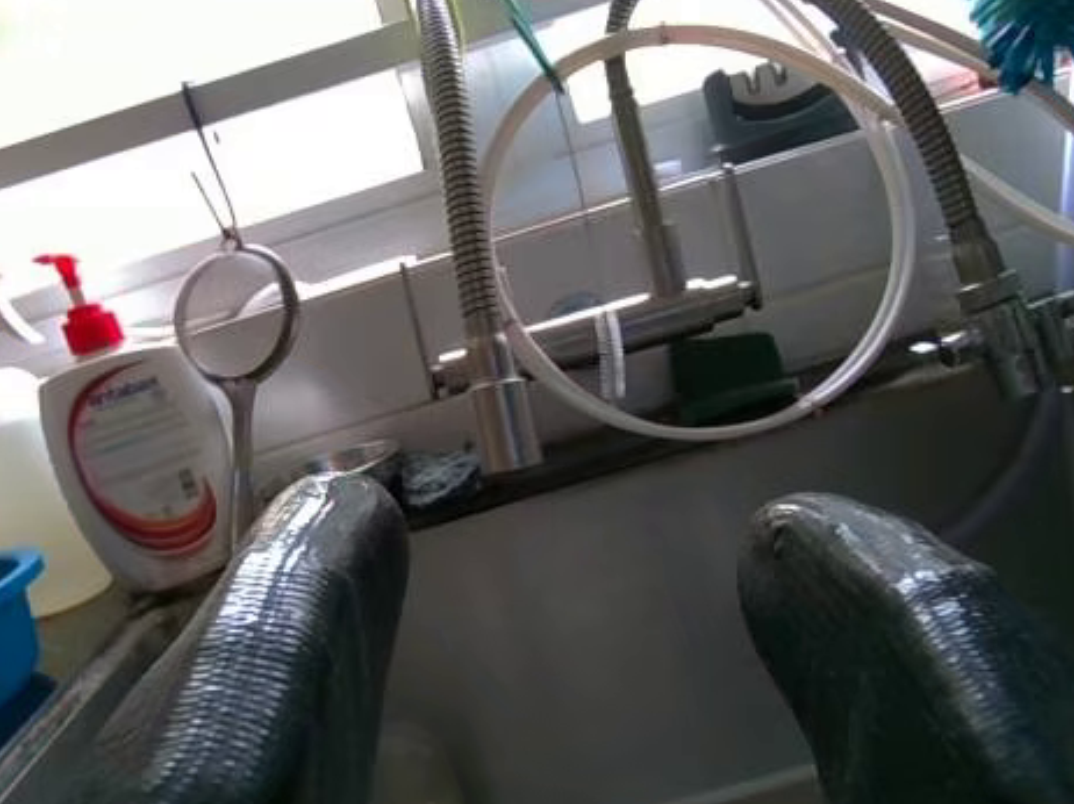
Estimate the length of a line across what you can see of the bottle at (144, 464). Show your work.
Actual size ≈ 16.0 cm
Opposite edges: (91, 304), (184, 581)
Apparent size = √((184 − 91)² + (581 − 304)²) = 292 px
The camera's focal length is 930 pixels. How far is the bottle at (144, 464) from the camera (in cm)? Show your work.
Distance from the camera = focal length × actual size / apparent size = 930 × 16.0 / 292 = 51.0 cm
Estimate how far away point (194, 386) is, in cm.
51.8
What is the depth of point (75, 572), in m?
0.53
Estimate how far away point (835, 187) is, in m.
0.54
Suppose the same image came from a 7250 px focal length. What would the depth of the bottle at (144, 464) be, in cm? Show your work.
Distance from the camera = focal length × actual size / apparent size = 7250 × 16.0 / 292 = 397.3 cm
